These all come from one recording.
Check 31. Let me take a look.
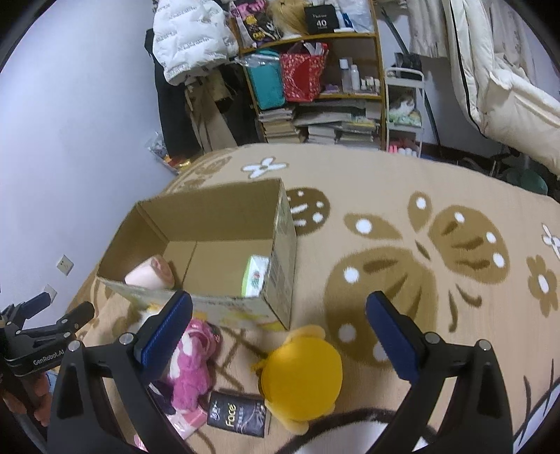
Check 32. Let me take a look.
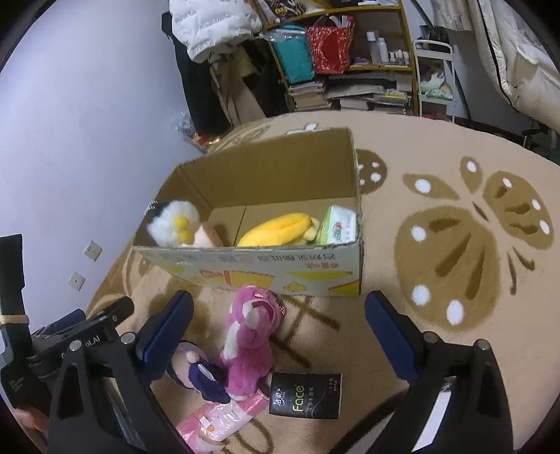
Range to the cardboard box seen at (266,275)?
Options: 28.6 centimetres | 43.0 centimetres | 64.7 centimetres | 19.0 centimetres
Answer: 19.0 centimetres
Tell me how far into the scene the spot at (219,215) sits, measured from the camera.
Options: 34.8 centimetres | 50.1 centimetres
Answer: 34.8 centimetres
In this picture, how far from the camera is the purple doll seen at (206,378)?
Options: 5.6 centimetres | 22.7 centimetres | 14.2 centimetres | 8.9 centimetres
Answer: 14.2 centimetres
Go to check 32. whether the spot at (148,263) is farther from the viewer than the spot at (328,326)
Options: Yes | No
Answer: Yes
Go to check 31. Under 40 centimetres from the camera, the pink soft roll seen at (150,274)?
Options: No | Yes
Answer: Yes
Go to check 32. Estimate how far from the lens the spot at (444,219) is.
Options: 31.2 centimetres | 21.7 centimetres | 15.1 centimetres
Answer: 21.7 centimetres
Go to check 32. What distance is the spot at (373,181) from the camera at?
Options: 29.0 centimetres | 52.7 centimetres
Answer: 29.0 centimetres
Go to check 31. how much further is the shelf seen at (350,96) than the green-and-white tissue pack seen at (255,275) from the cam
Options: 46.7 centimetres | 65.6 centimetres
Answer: 65.6 centimetres
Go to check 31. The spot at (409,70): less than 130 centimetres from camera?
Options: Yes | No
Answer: Yes
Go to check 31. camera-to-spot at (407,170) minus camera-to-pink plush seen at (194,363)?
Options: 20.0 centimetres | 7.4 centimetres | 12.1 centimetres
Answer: 20.0 centimetres
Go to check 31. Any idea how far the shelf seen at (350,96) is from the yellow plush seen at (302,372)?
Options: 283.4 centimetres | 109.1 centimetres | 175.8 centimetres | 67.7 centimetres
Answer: 109.1 centimetres
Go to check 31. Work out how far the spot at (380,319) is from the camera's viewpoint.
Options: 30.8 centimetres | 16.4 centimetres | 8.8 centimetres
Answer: 8.8 centimetres
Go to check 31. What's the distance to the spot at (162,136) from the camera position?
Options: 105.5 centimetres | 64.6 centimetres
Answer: 105.5 centimetres
